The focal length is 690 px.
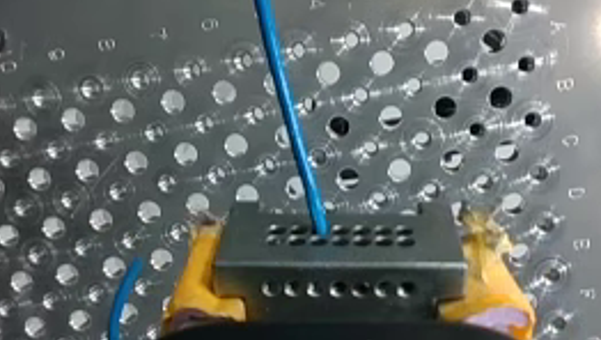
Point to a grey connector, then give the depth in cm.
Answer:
(336,260), 11.8 cm

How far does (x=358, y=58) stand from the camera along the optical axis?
25.5 centimetres

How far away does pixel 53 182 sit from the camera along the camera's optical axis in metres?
0.280

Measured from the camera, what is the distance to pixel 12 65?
0.896 feet

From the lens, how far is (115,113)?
0.891 feet

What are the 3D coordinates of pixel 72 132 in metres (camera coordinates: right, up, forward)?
(-0.089, 0.014, 0.275)

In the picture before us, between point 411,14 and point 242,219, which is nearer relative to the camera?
point 242,219

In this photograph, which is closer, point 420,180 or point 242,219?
point 242,219

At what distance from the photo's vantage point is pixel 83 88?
27.1 cm

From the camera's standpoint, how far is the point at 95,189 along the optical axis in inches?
10.97

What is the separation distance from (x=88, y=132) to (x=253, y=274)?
0.175 metres

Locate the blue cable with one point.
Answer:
(283, 76)

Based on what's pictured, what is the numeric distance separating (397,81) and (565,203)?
0.257 feet

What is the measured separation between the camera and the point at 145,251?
11.05 inches

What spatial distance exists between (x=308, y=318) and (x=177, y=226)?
16.4cm

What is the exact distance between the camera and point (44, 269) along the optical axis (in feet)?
0.944

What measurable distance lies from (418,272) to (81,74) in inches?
7.61

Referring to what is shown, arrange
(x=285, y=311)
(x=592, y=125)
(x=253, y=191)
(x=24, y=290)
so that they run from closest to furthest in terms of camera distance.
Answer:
(x=285, y=311), (x=592, y=125), (x=253, y=191), (x=24, y=290)

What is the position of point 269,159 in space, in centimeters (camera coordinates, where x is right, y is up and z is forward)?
(-1.2, 0.4, 26.8)
